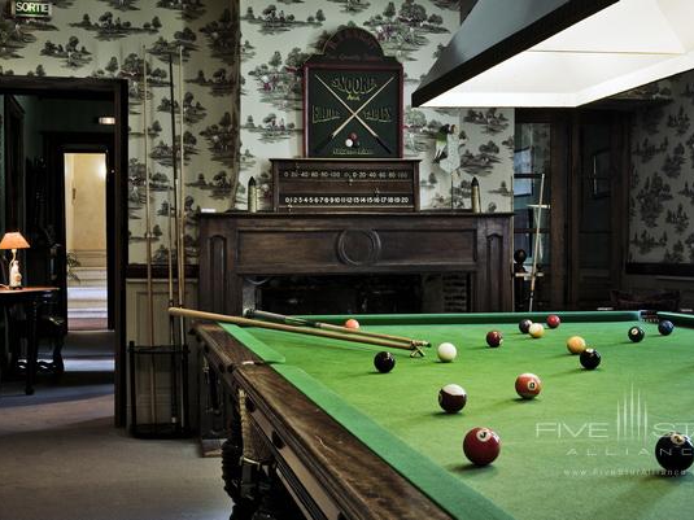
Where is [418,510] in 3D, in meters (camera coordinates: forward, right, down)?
(1.02, 0.08, 0.29)

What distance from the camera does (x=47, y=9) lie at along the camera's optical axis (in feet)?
18.8

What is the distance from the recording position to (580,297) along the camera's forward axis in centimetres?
730

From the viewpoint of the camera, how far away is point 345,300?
20.1 feet

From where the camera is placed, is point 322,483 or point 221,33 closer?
point 322,483

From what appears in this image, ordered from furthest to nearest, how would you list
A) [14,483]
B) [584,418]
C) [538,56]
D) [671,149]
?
[671,149] > [14,483] > [538,56] > [584,418]

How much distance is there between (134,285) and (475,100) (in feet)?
10.5

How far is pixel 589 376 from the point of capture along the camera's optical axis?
7.48 ft

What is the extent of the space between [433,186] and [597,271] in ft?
7.13

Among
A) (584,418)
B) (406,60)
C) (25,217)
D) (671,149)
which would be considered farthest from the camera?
(25,217)

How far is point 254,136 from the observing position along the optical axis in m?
5.67

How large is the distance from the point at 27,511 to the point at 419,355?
7.21 ft

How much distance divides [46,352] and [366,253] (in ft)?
17.1

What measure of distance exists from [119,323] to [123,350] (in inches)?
7.2

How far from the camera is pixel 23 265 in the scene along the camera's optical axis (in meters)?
8.90

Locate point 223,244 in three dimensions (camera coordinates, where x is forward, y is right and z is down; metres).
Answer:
(5.38, -0.74, -0.09)

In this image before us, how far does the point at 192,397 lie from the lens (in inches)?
231

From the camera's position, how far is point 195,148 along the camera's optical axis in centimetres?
597

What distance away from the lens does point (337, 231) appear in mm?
5477

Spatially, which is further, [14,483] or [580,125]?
[580,125]

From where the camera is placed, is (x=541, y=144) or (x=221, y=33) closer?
(x=221, y=33)

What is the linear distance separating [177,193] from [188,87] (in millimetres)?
719

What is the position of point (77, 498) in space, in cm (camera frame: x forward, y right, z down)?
(417, -126, 111)
